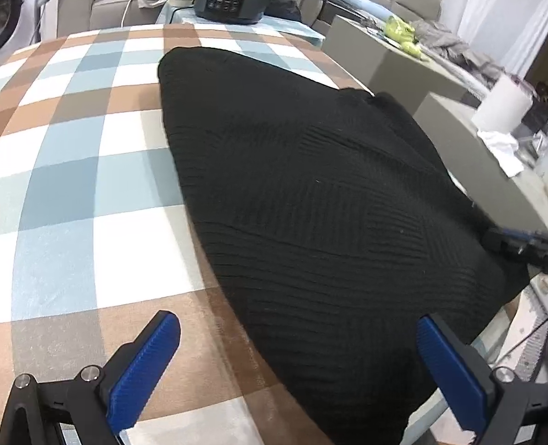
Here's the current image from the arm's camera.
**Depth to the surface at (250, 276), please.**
Roughly 14.6 centimeters.

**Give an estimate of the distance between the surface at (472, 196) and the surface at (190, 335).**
Roughly 46.1 centimeters.

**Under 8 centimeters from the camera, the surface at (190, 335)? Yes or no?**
No.

